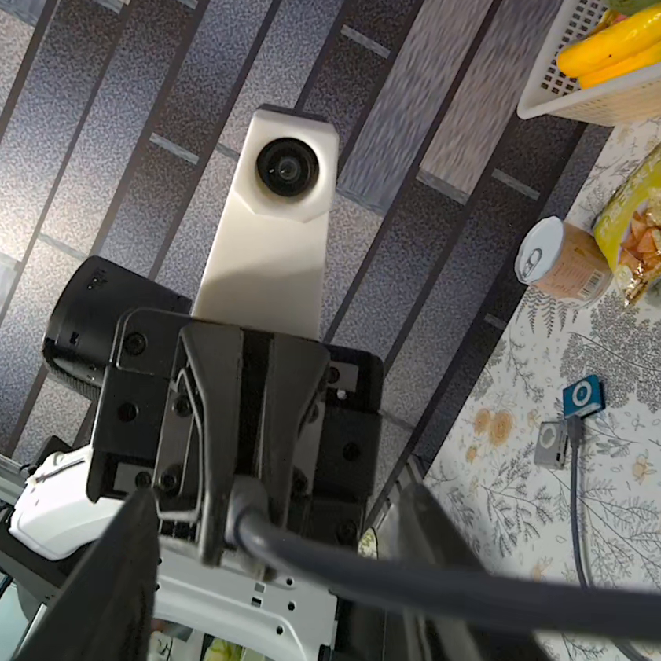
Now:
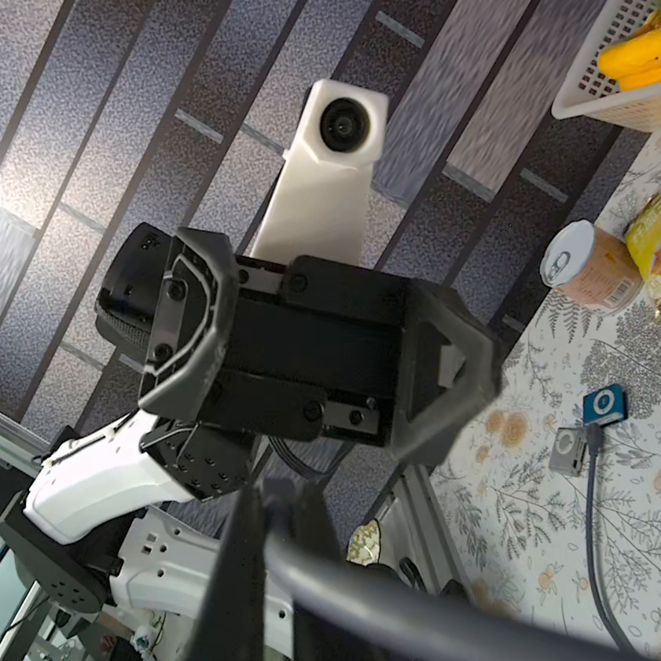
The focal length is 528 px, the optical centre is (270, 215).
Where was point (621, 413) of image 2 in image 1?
[599, 403]
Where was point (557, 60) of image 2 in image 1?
[520, 62]
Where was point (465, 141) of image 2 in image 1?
[436, 146]
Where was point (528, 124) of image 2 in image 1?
[496, 126]
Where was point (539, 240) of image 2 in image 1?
[514, 237]
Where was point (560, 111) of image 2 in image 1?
[524, 111]
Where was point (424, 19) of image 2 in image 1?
[388, 30]
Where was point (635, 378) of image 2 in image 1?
[610, 368]
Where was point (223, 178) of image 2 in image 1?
[201, 197]
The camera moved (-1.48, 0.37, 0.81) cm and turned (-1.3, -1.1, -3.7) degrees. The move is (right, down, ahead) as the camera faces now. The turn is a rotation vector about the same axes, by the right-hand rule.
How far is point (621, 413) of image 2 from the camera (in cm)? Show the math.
Match in image 1: (599, 403)
Lens distortion: small, but non-square pixels can throw off triangulation
Estimated depth ≈ 47.2 cm
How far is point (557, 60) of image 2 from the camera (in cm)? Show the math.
Match in image 1: (520, 62)
Lens distortion: small, but non-square pixels can throw off triangulation
Estimated depth ≈ 69.2 cm
